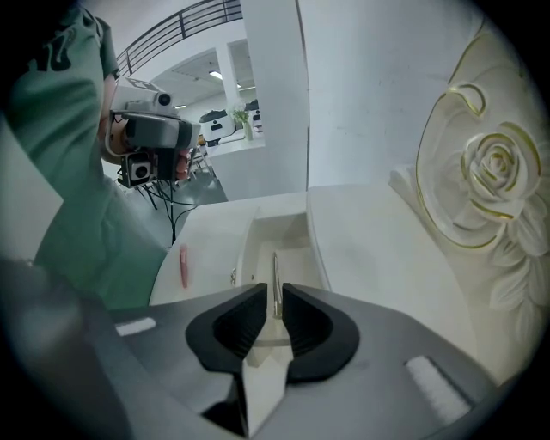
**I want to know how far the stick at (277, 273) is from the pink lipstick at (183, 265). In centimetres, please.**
18.1cm

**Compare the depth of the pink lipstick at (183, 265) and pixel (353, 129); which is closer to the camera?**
the pink lipstick at (183, 265)

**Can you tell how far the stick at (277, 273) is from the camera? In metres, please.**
0.190m

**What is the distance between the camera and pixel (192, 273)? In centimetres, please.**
20.7cm

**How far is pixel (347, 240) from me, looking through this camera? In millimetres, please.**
122mm

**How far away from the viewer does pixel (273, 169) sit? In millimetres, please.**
819mm

